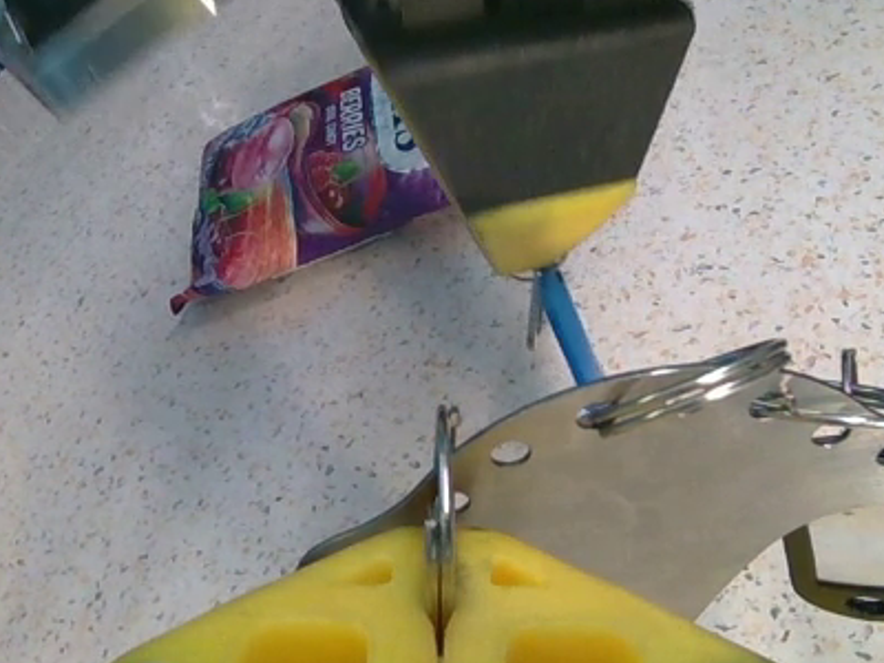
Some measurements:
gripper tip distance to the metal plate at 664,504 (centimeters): 3
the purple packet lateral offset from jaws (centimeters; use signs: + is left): 5
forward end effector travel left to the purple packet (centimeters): 28
